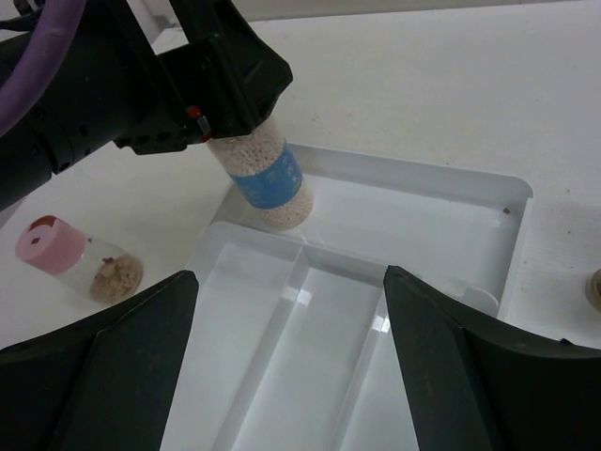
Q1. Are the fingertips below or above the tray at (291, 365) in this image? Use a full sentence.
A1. The fingertips appear above the tray at (291, 365) in the image.

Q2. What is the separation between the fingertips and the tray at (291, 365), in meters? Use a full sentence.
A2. Right now, the tray at (291, 365) is 0.183 meters from the gripper tips.

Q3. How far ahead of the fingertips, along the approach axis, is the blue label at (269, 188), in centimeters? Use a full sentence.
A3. The remaining forward travel before the fingers are even with the blue label at (269, 188) is 15.3 centimeters.

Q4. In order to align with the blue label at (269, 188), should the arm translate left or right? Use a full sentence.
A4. To center on the blue label at (269, 188), the arm must translate left.

